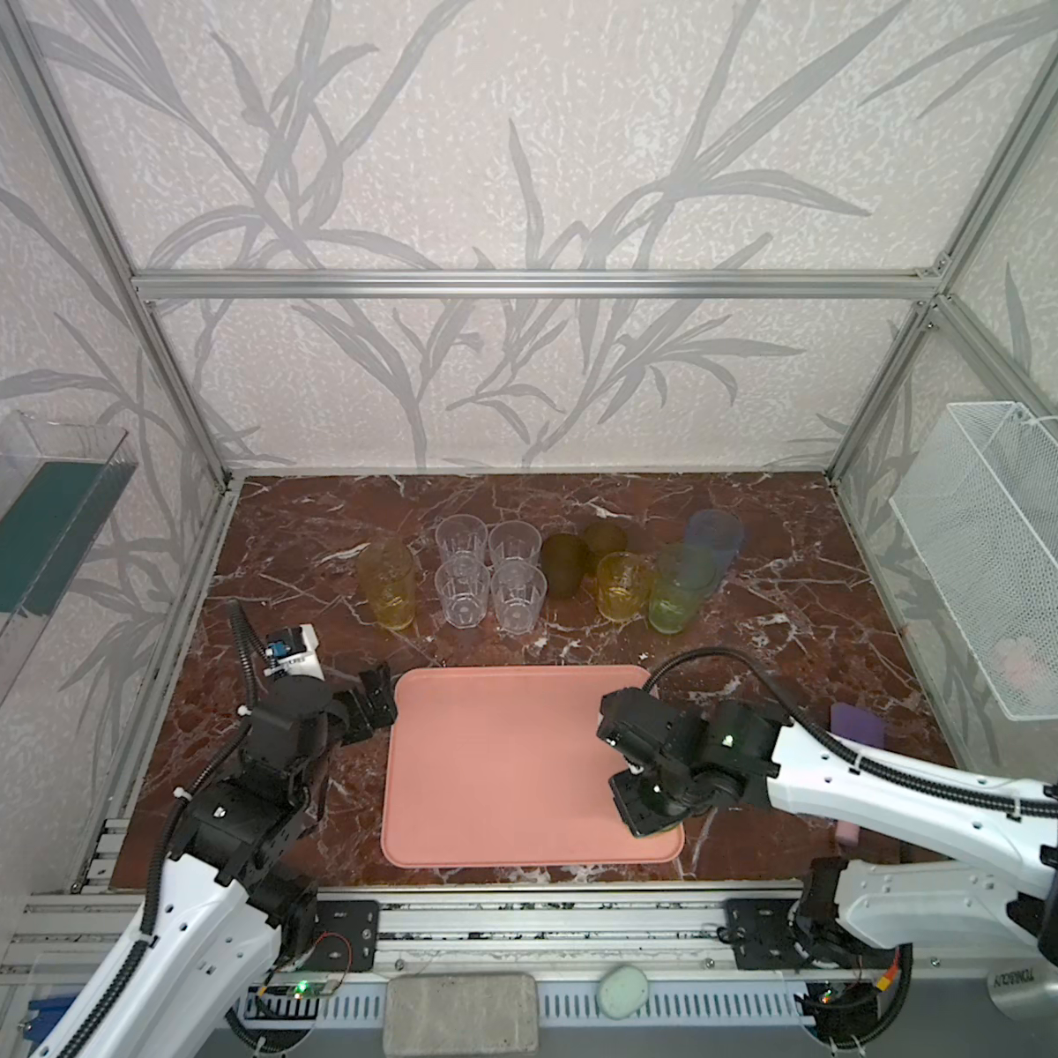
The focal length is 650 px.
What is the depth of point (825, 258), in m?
0.97
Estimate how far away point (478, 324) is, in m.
1.05
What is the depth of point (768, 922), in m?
0.76
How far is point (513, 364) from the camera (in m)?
1.11
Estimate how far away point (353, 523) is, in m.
1.16
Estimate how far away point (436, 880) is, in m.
0.80
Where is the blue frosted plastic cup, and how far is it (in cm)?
(709, 536), 100.4 cm
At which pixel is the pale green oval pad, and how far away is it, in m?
(623, 988), 0.700 m
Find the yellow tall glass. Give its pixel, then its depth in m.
(383, 565), 1.086 m
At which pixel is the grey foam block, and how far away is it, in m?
(427, 1013), 0.678 m
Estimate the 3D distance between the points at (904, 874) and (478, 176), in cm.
92.5
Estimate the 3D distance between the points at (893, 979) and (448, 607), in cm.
71.2
